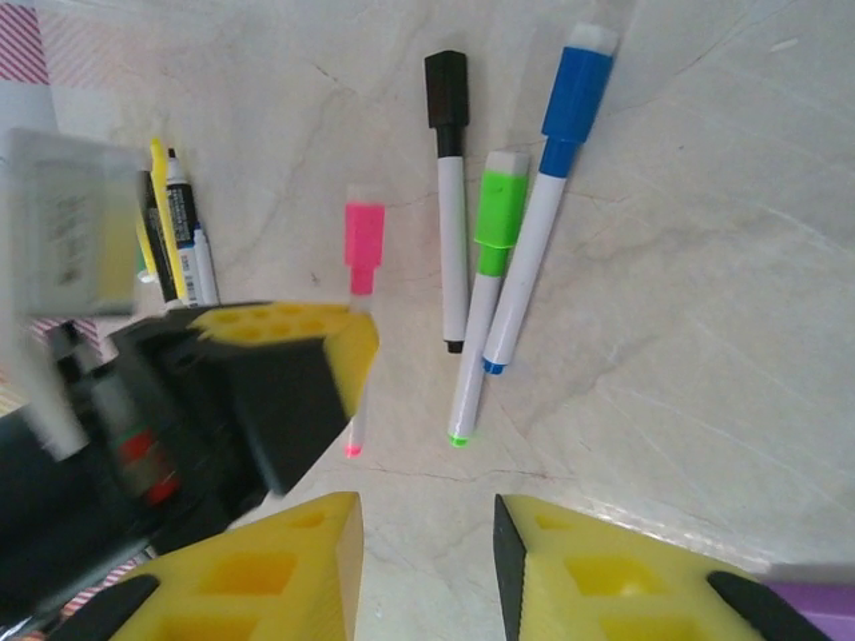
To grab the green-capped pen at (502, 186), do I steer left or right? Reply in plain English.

With respect to the fingers, the green-capped pen at (502, 186) is located on the right.

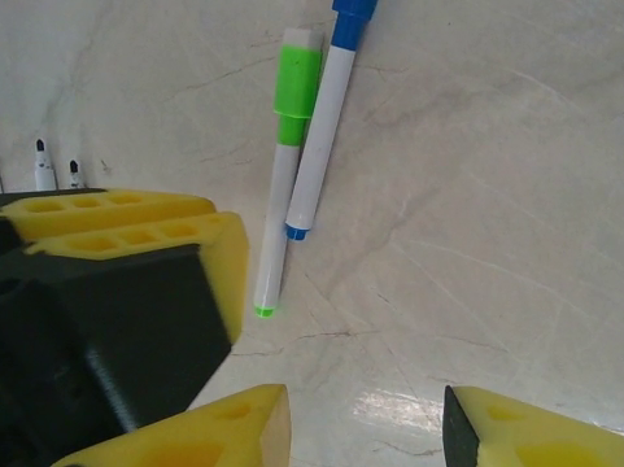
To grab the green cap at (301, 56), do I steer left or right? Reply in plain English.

With respect to the fingers, the green cap at (301, 56) is located on the left.

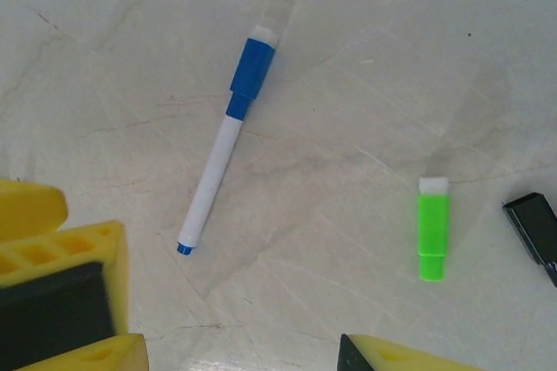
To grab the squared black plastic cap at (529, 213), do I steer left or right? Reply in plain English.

With respect to the fingers, the squared black plastic cap at (529, 213) is located on the right.

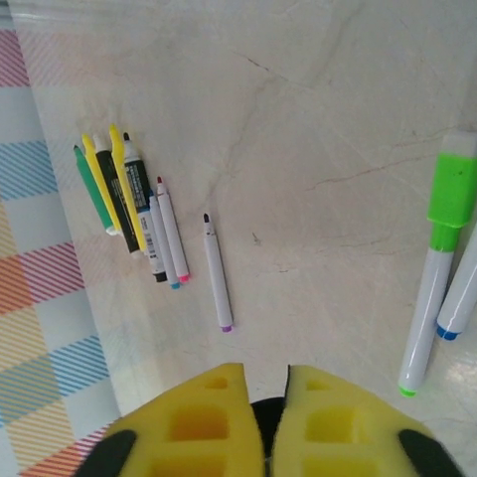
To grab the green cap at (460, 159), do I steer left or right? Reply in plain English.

With respect to the fingers, the green cap at (460, 159) is located on the right.

